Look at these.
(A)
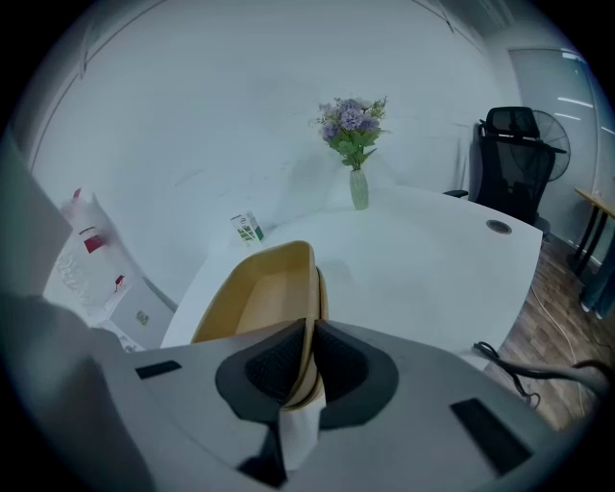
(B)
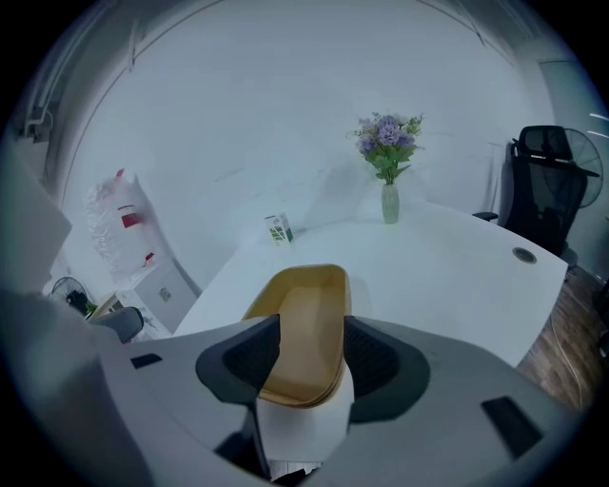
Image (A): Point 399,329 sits 14.4 cm from the camera.
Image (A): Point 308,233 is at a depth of 42.7 cm.
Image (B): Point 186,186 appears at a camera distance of 49.3 cm.
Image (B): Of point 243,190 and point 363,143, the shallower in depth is point 363,143.
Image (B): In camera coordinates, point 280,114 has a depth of 40.8 cm.
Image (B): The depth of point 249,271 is 40.7 cm.
